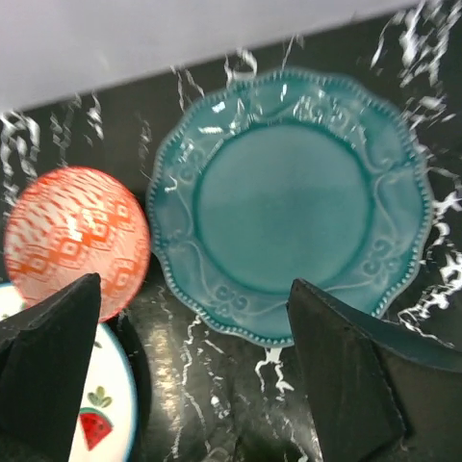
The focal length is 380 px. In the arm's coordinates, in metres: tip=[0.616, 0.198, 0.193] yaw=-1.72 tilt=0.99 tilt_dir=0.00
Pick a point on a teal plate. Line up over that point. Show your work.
Teal plate: at (291, 173)
Spot straight below the gripper: (236, 279)
Error right in the image ≈ 0.044 m
Error up in the image ≈ 0.082 m
Image right, in the arm's axes = (cos(yaw), sin(yaw)) = (cos(-1.72), sin(-1.72)) = (-0.149, -0.989)
Image up, in the arm's axes = (-sin(yaw), cos(yaw)) = (0.989, -0.149)
Move = error right × image right + error up × image up = 0.044 × (-0.149, -0.989) + 0.082 × (0.989, -0.149) = (0.075, -0.056) m
Target = tip + move = (0.616, 0.198) + (0.075, -0.056) = (0.691, 0.142) m
Distance to move = √(0.075² + (-0.056)²) = 0.094 m
Lined up to begin with (within 0.02 m)? 0.094 ≥ 0.02, so no
